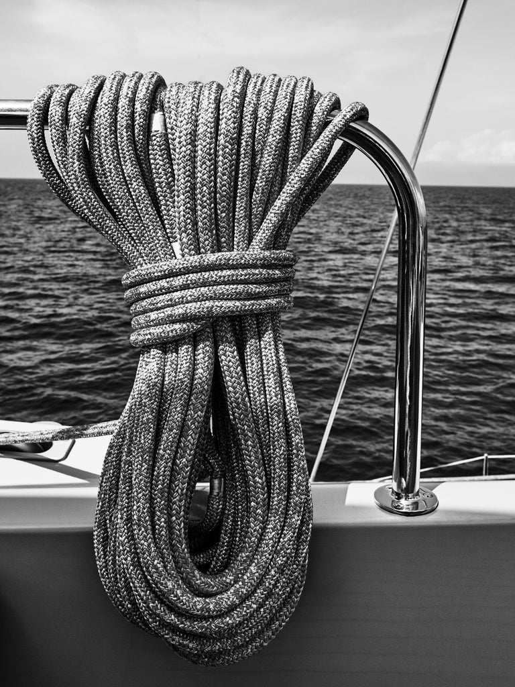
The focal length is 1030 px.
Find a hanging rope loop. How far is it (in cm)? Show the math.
Position in the image: (200, 339)
Edge pixels: (188, 84), (212, 661)
Span in the image = √((212 − 188)² + (661 − 84)²) = 577 px
Physical span ≈ 55.0 cm
Distance from the camera = focal length × physical span / span in the image = 1030 × 55.0 / 577 = 98.2 cm
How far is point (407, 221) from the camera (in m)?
1.007
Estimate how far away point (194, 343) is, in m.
0.980
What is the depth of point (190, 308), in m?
0.955
